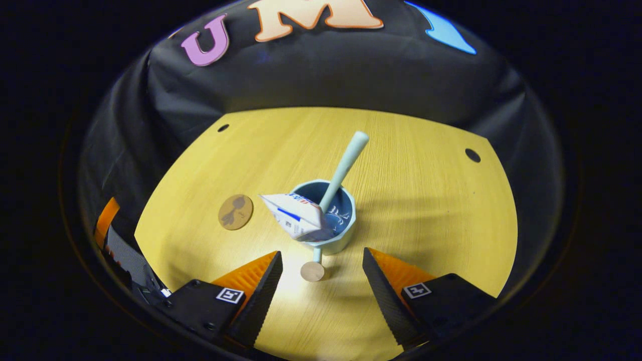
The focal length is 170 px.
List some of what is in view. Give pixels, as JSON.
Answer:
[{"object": "cup", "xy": [328, 215]}]

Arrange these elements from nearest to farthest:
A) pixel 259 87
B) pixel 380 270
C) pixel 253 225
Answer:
pixel 380 270, pixel 253 225, pixel 259 87

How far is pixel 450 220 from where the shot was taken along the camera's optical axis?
0.215 meters

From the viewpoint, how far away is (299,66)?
362mm

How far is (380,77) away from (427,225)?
17.17 inches

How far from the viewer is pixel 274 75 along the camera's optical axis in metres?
0.405

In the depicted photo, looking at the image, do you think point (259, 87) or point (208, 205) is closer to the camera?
point (208, 205)

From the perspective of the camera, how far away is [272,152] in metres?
0.388

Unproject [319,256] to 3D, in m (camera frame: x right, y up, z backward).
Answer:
(-0.002, -0.079, -0.142)

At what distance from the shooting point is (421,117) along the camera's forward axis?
40.2cm

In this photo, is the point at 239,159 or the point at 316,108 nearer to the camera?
the point at 239,159

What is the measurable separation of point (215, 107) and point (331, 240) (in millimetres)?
838

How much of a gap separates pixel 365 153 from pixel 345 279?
0.286 m

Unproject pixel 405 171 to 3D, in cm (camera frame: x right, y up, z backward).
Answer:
(17.1, 3.1, -29.8)

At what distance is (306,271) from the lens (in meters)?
0.124

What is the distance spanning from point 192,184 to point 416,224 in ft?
1.818

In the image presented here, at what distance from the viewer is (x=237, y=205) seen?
296 mm

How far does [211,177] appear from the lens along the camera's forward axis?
1.186 ft
